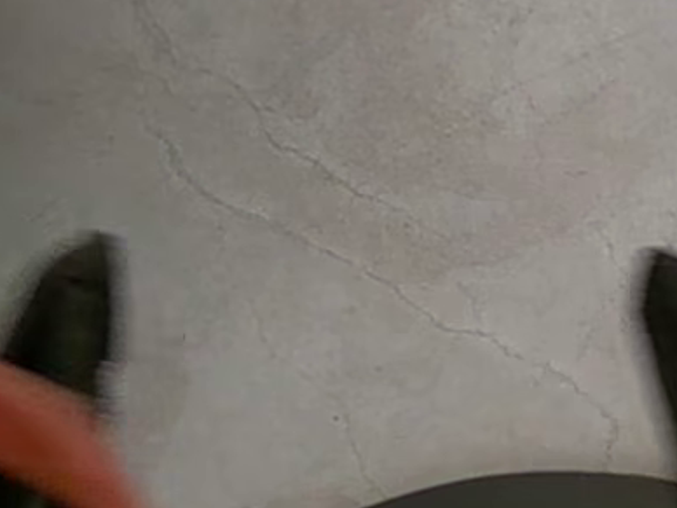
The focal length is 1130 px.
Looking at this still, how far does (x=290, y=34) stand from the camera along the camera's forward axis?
0.795 feet

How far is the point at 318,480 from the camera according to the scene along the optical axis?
29.3cm

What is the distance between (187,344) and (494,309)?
75mm

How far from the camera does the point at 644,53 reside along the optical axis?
242mm

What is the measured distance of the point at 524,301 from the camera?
0.878 ft

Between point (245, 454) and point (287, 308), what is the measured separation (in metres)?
0.04

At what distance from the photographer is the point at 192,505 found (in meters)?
0.30

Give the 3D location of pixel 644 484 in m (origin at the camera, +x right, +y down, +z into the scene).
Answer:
(0.079, 0.060, 0.289)

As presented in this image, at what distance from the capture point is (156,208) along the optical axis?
0.26 meters

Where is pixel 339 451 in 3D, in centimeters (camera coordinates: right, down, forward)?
(0.0, 5.1, 28.8)

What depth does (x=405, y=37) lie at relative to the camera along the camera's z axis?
0.24m

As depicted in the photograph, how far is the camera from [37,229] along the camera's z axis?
0.26 m

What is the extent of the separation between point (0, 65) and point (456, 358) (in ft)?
0.41

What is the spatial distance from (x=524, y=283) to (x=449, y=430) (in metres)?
0.04

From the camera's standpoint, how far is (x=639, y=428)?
0.939 ft

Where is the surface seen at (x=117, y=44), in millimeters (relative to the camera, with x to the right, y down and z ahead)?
(-48, -45, 244)
